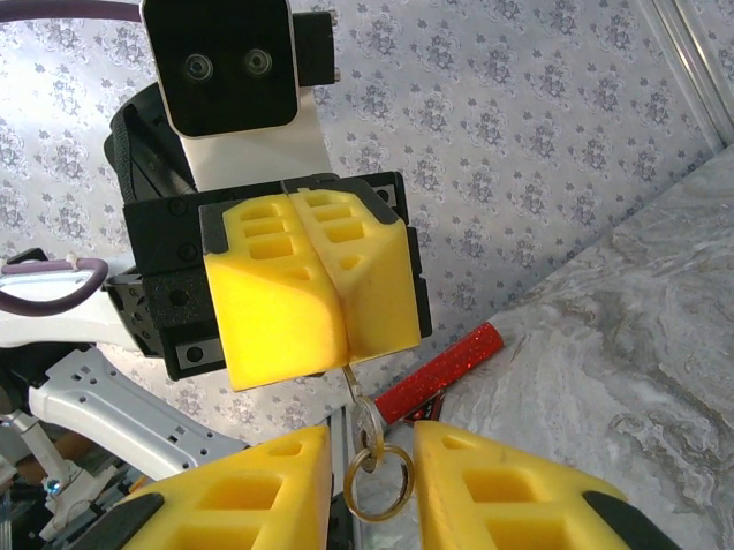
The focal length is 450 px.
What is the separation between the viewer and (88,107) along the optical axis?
2.015 feet

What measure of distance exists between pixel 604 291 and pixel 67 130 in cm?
74.5

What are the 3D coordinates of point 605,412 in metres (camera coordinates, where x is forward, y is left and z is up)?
(0.402, -0.215, -0.124)

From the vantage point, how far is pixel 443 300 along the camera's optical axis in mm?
727

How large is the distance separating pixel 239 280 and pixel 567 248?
2.359 ft

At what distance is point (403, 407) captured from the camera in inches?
22.99

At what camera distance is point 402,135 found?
66.5cm

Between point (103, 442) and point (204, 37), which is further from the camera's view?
point (103, 442)

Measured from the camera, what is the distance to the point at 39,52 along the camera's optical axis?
0.59 m

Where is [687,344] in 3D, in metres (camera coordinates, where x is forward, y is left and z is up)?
(0.406, -0.293, -0.063)

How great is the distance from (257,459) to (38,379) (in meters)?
0.41

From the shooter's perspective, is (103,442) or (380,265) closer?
(380,265)

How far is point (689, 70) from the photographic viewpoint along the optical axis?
66.1 cm

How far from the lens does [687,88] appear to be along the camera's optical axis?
2.216ft

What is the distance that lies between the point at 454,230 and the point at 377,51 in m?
0.28

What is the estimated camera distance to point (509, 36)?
25.40 inches

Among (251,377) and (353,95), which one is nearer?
(251,377)

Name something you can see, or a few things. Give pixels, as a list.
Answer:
- key ring (378, 482)
